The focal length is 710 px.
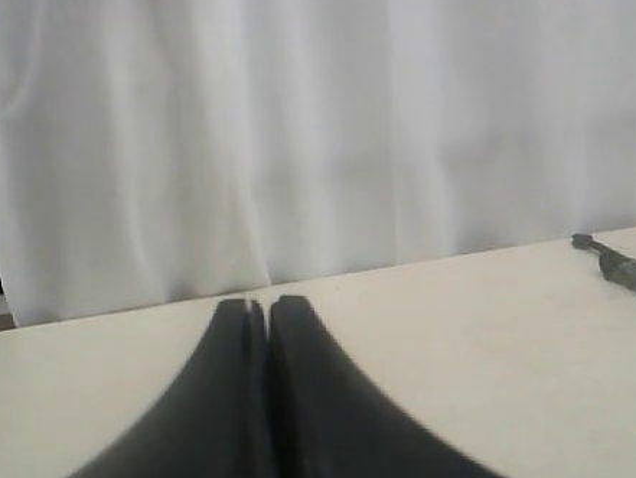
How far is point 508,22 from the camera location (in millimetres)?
668

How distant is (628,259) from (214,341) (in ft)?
2.11

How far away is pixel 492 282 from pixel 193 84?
1.080ft

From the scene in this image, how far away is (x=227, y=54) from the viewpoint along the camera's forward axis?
0.61m

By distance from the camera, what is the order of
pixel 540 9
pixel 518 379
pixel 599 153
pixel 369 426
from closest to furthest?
pixel 369 426 < pixel 518 379 < pixel 540 9 < pixel 599 153

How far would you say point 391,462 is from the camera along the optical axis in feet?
0.23

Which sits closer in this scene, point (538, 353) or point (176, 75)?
point (538, 353)

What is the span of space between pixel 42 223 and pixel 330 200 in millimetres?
277

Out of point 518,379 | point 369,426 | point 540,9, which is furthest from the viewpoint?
point 540,9

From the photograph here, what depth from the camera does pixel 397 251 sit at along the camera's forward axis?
2.414 ft

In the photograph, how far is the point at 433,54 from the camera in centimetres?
66.4

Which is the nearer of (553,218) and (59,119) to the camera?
(59,119)

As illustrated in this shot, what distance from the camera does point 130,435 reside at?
76 mm

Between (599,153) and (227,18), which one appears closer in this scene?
(227,18)

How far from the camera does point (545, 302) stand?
25.08 inches

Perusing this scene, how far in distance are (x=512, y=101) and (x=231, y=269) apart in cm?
31.8

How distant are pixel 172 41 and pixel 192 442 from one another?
22.30 inches

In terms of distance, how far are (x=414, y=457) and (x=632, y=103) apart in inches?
28.95

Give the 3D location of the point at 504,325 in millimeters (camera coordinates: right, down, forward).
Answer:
(152, 70, 607)

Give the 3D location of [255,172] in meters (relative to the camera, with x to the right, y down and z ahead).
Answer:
(-0.059, -0.064, 0.675)

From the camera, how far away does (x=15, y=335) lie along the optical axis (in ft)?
2.20

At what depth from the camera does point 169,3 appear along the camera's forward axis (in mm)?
583

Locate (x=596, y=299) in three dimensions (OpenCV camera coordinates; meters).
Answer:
(0.235, 0.050, 0.634)
